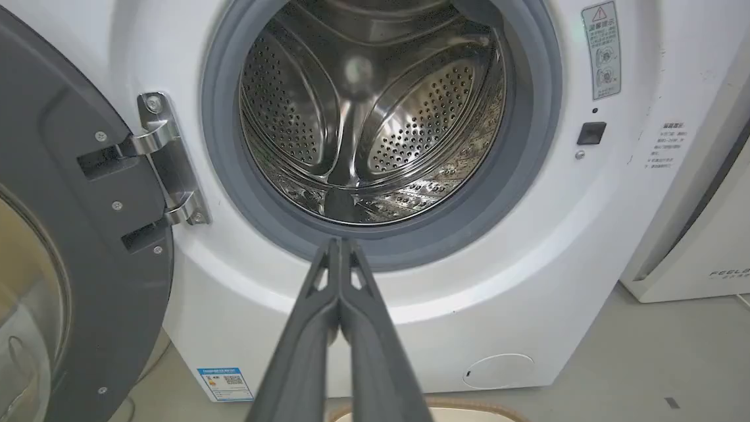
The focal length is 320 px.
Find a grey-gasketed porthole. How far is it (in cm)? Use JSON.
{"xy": [520, 164], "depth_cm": 32.8}
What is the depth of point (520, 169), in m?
0.330
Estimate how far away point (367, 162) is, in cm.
72.5
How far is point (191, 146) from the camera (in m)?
0.316
